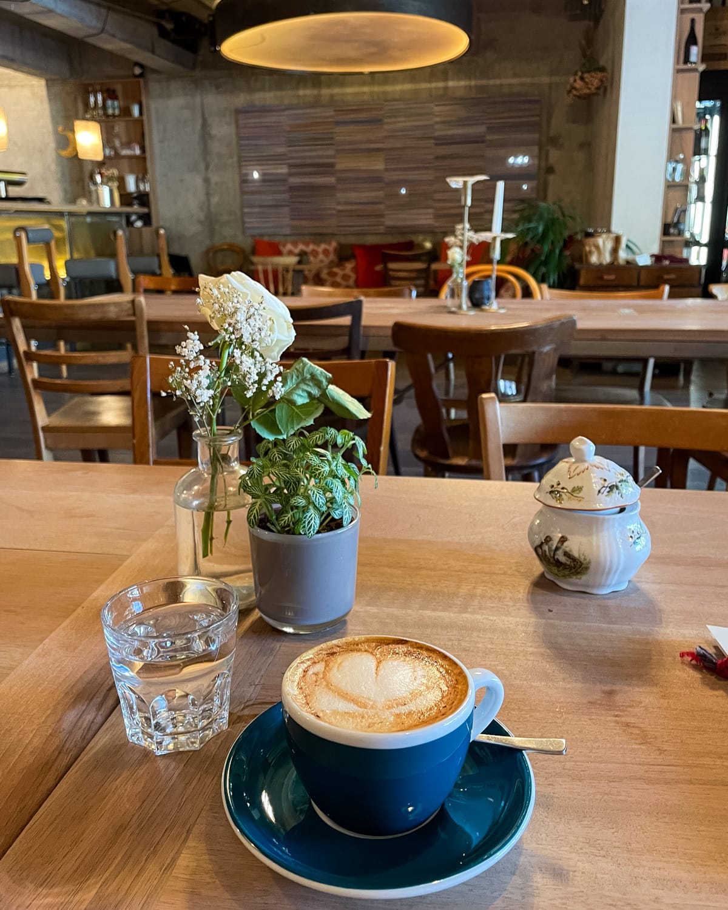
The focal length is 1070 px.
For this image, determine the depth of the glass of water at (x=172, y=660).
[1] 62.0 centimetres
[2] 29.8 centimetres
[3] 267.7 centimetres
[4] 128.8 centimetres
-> 1
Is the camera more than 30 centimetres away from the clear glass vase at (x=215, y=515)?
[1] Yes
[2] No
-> 1
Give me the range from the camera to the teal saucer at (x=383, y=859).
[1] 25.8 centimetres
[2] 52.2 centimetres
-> 2
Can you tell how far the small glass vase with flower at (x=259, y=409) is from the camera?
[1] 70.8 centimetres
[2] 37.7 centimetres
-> 1
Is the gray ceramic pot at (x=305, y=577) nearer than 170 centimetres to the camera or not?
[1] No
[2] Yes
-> 2
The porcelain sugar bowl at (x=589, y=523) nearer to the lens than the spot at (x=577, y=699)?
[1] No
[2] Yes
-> 1
